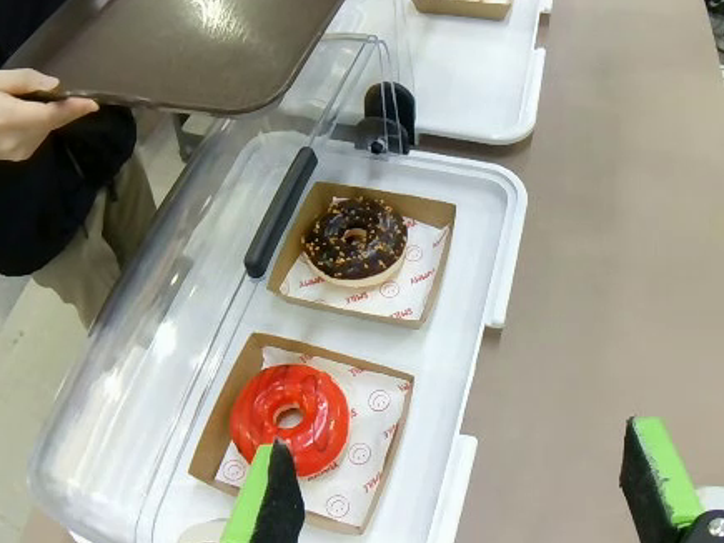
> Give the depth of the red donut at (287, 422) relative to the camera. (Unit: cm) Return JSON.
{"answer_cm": 45.6}
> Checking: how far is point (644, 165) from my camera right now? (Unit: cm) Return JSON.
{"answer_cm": 60.7}
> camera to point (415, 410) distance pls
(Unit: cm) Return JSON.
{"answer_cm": 46.9}
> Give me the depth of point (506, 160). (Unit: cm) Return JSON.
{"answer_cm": 62.3}
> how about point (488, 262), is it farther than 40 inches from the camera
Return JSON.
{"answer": false}
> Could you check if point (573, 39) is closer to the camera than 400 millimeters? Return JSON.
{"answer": false}
